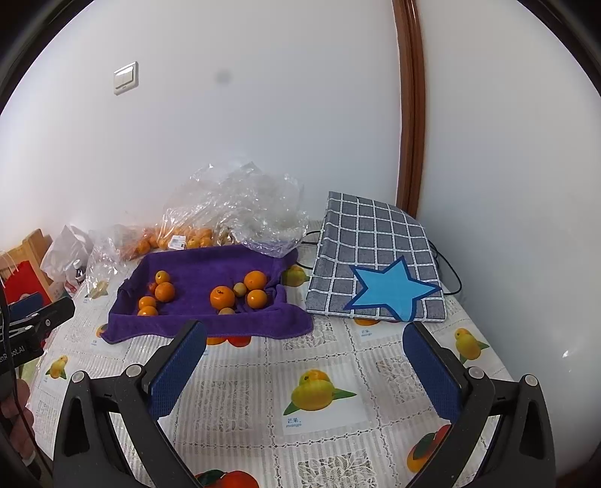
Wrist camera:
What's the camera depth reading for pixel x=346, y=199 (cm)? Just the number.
53.8
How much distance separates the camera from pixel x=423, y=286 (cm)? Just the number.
36.5
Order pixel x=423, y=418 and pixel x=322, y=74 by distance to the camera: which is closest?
pixel x=423, y=418
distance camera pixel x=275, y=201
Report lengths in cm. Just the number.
46.6
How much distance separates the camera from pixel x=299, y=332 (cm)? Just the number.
33.2
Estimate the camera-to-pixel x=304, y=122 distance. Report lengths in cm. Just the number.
53.5
